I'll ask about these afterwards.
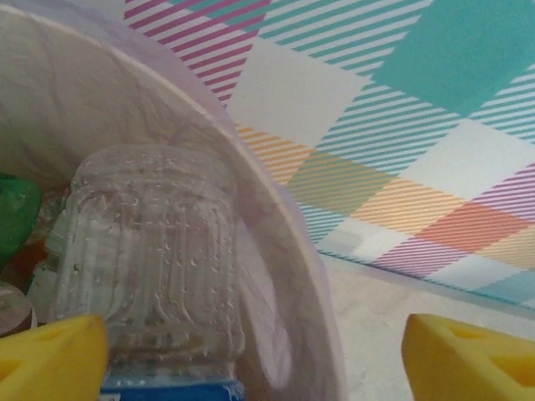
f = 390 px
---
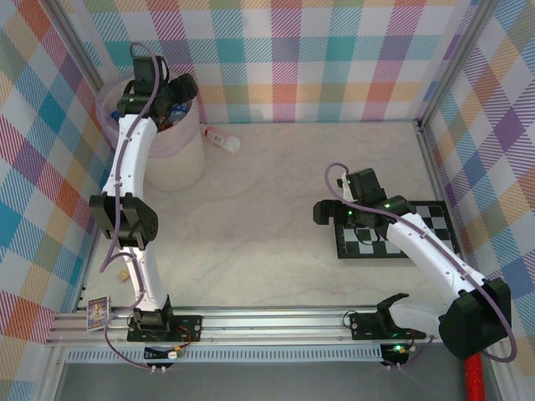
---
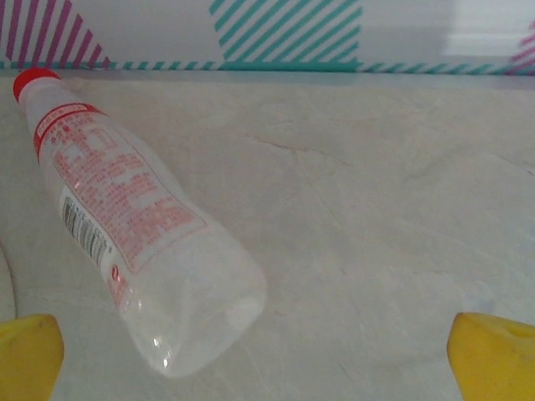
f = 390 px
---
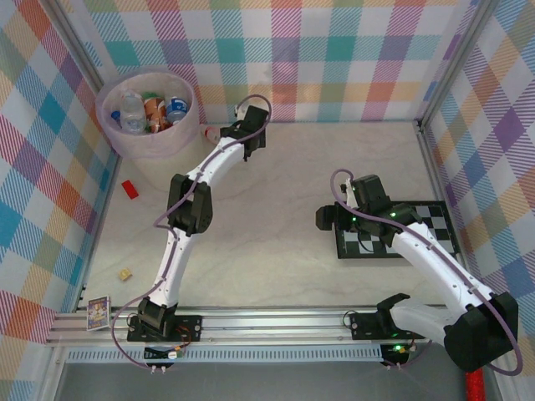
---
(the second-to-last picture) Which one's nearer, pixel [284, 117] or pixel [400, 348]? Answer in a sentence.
Pretty sure it's pixel [400, 348].
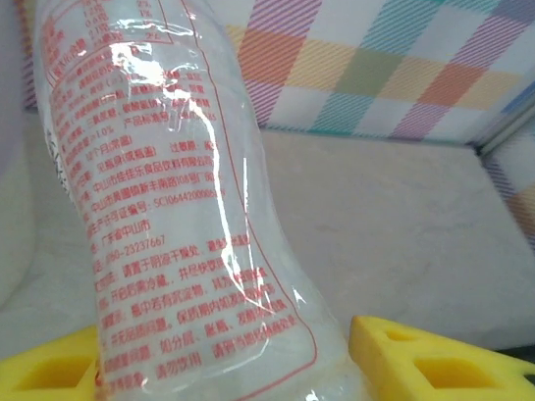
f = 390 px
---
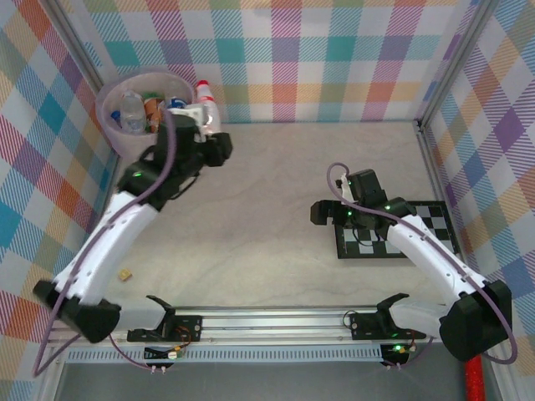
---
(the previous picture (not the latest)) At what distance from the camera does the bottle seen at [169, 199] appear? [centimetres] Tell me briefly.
Roughly 6.9cm from the viewpoint.
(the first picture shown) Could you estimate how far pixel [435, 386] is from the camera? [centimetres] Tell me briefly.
Estimated at 8.1cm.
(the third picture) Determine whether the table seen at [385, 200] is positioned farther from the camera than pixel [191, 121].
no
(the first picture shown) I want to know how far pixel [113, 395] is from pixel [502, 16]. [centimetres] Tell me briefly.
Roughly 27.4cm.
